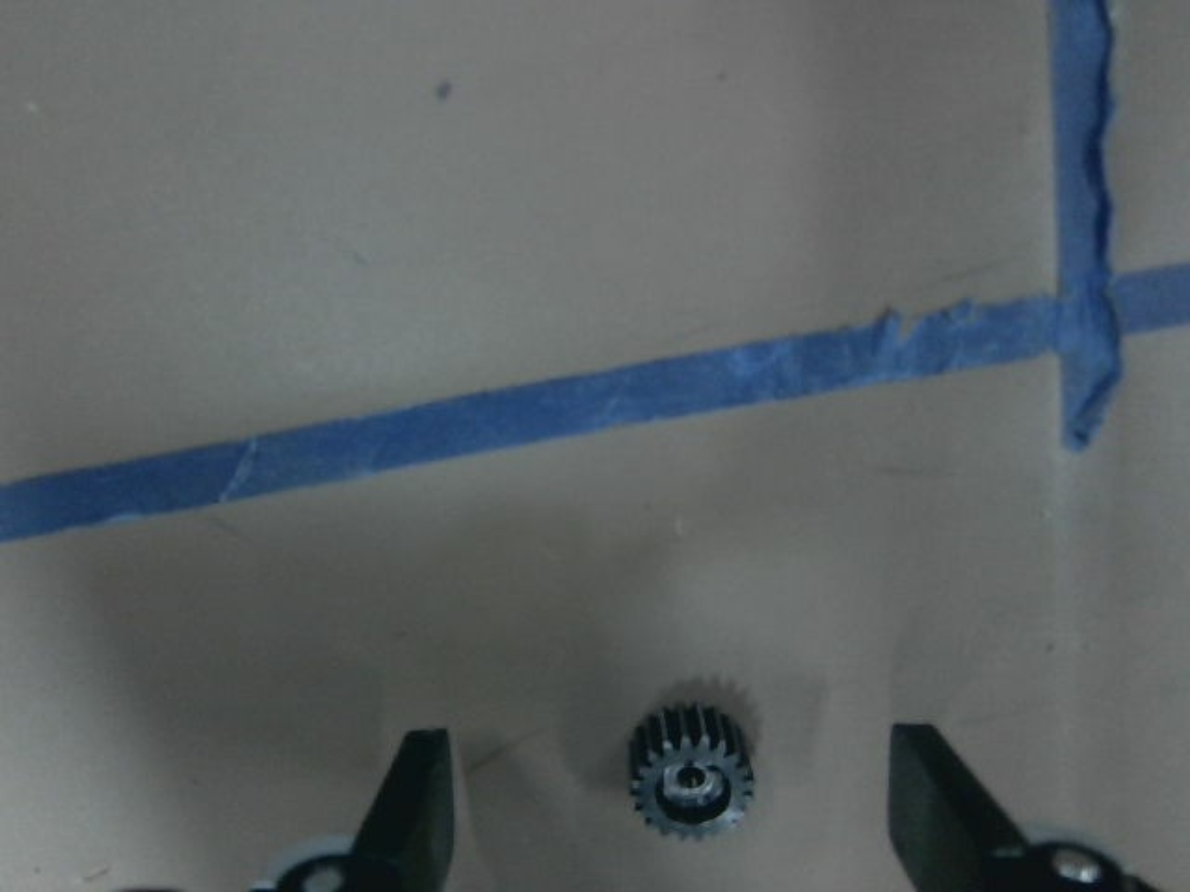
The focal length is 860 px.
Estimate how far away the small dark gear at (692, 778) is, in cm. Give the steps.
True size ≈ 2.3 cm
Edge pixels: (692, 705), (692, 837)
Size in the image = 837 − 705 = 132 px
Distance from the camera = focal length × true size ÷ size in the image = 860 × 2.3 ÷ 132 = 15.0 cm
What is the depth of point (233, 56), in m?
0.125
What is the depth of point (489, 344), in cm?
13.8
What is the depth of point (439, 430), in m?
0.142
